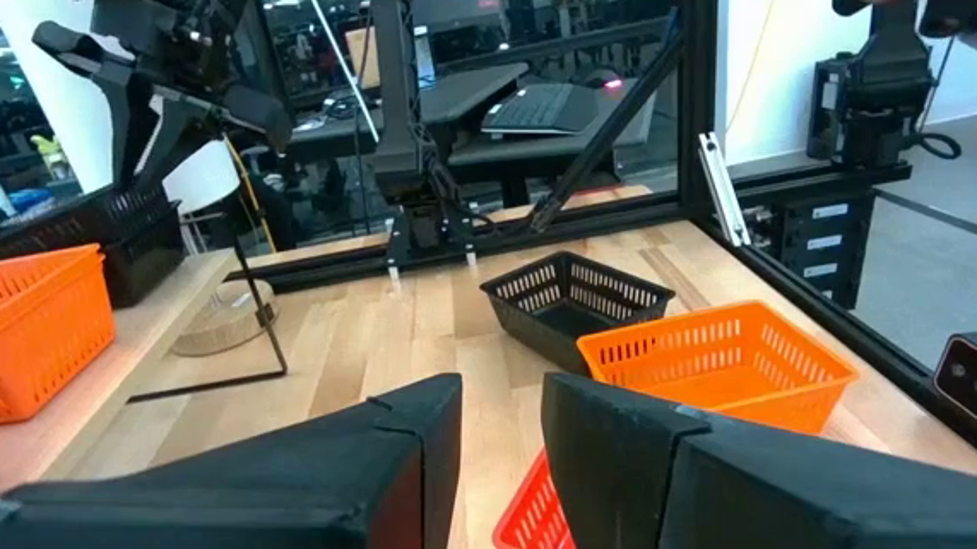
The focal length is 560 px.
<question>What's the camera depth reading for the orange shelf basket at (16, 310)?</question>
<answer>28.6 cm.</answer>
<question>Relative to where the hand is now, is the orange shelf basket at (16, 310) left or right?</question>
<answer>Left.</answer>
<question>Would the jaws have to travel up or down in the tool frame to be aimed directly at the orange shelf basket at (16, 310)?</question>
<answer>Down.</answer>
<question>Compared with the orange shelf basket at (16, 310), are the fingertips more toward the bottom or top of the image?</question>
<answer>Bottom.</answer>
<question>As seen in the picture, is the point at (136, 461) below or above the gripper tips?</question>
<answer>Below.</answer>
